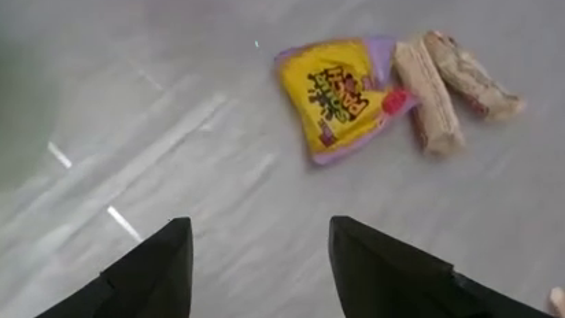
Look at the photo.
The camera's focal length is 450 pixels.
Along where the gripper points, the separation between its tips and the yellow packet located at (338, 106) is one hundred seventy-one millimetres.
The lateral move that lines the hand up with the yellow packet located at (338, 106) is sixty-three millimetres right.
